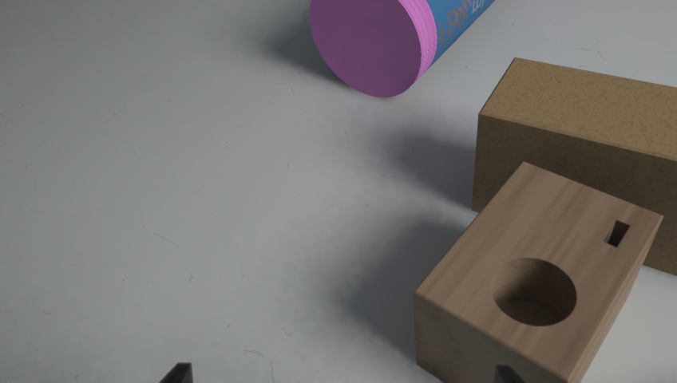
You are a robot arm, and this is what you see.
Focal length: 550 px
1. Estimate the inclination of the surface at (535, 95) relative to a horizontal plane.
0°.
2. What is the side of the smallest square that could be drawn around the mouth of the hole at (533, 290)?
22 millimetres.
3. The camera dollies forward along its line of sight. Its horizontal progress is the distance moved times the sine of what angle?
45°.
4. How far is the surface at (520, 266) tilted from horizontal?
90°.
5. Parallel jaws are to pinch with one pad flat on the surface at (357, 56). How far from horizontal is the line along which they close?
0°.
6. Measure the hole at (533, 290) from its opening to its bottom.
22 millimetres.
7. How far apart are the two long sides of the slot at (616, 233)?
4 millimetres.
